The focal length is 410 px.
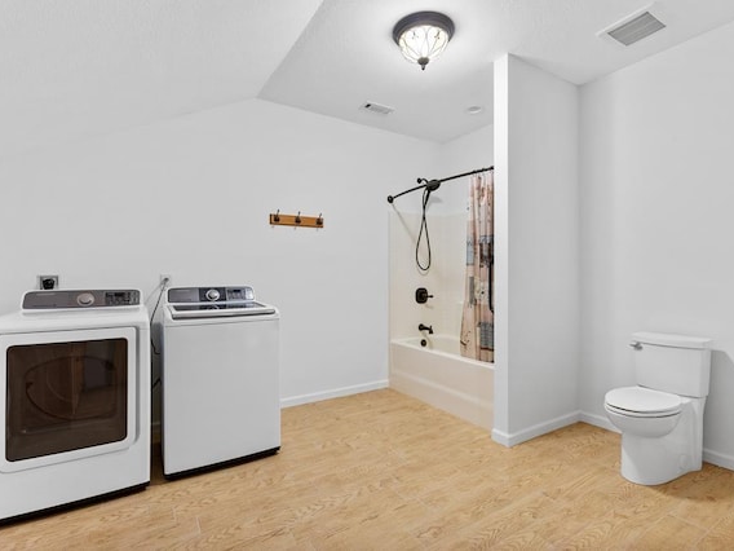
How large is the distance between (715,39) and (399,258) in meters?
2.62

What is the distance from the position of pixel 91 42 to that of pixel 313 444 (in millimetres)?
2357

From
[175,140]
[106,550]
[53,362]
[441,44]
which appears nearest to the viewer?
[106,550]

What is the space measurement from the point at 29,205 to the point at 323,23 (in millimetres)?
1998

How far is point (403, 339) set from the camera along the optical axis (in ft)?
12.8

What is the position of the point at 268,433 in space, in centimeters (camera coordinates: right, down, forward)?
(-58, 94, 242)

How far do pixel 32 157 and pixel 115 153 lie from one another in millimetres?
420

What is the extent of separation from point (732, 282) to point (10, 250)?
4071 millimetres

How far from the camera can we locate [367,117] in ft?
11.5

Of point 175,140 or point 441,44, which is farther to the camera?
point 175,140

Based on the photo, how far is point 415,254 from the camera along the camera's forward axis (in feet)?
13.2

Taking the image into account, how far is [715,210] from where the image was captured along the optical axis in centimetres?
227

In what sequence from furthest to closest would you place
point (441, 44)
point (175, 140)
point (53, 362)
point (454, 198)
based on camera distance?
point (454, 198) > point (175, 140) > point (441, 44) > point (53, 362)

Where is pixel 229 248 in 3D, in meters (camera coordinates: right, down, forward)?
(-1.02, -0.20, 3.06)

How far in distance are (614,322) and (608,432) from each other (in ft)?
2.44

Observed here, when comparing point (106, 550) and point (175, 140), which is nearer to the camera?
point (106, 550)

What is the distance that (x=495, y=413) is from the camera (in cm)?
264

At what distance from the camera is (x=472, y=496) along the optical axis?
1.98m

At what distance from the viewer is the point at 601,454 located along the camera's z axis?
2389 mm

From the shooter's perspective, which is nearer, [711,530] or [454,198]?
[711,530]

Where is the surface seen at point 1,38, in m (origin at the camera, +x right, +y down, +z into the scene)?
(-1.24, -0.81, 1.42)

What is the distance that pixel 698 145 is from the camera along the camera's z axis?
92.0 inches

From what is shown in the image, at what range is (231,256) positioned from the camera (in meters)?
3.07
